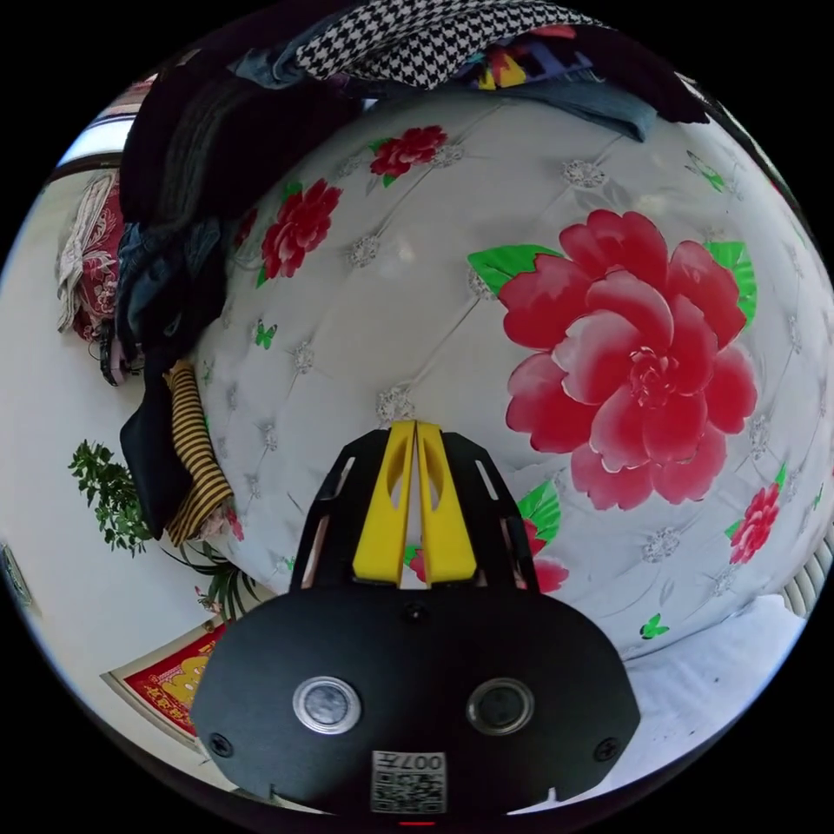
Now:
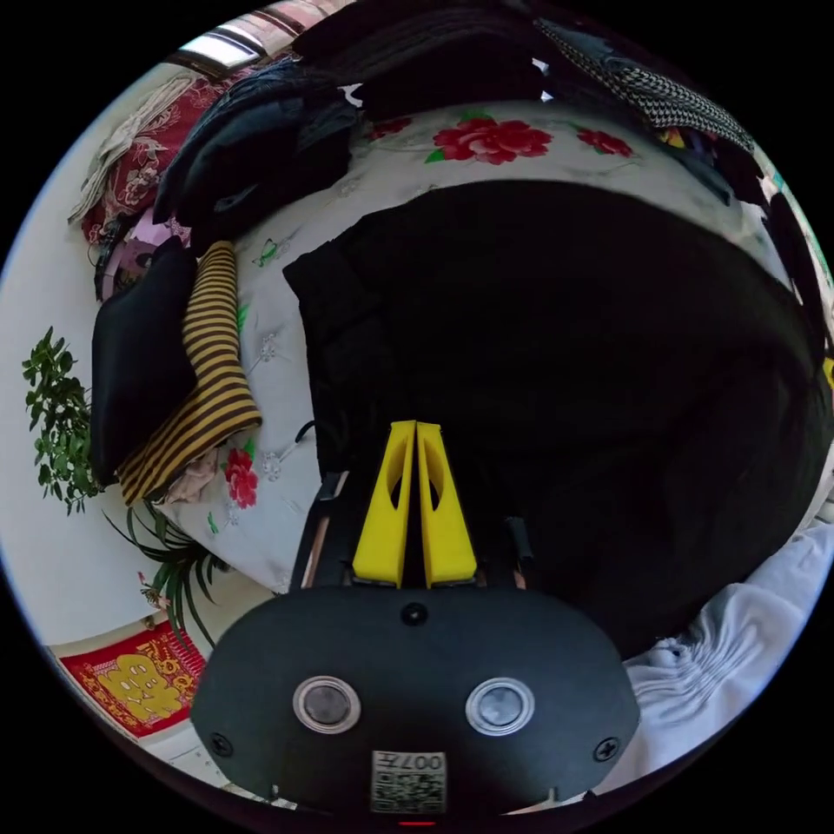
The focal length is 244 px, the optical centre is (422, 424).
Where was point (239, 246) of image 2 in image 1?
[192, 359]
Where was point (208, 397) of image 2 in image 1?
[202, 485]
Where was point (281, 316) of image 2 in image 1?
[225, 429]
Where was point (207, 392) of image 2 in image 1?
[200, 483]
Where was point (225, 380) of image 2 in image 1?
[209, 474]
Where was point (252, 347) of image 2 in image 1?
[219, 446]
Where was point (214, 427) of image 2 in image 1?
[211, 500]
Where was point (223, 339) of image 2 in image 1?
[201, 447]
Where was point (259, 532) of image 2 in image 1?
[251, 554]
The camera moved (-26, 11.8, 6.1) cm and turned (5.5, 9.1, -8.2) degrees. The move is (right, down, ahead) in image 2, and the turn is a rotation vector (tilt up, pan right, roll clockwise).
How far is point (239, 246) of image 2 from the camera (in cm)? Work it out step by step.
Match in image 1: (192, 359)
Lens distortion: too large to triangulate
Estimated depth ≈ 29.6 cm
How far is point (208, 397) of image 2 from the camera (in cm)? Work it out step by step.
Match in image 1: (202, 485)
Lens distortion: too large to triangulate
Estimated depth ≈ 22.2 cm
